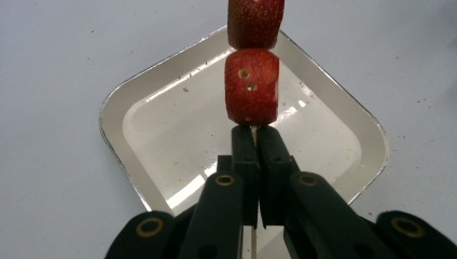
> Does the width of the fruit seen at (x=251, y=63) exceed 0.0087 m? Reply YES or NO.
YES.
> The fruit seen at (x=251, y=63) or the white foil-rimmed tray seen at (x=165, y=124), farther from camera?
The white foil-rimmed tray.
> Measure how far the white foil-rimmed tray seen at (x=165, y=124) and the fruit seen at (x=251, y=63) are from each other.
0.098 m.
